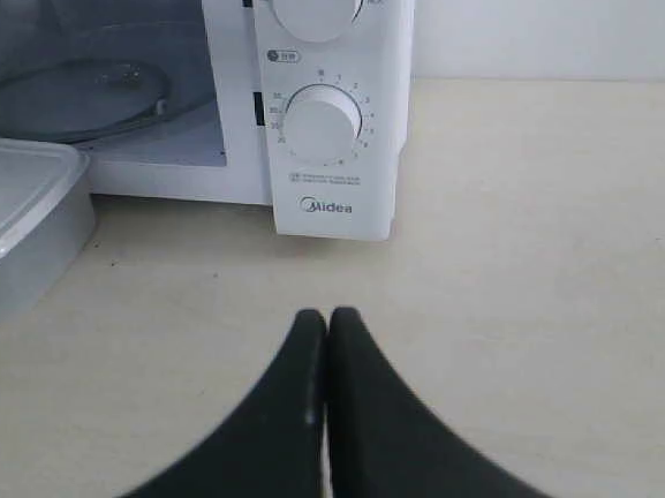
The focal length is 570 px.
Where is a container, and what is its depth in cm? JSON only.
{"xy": [16, 210], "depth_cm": 35.2}
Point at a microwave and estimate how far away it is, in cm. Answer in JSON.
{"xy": [333, 60], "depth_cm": 31.2}
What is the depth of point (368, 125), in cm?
33.4
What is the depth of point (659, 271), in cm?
37.3
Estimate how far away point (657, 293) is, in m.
0.357
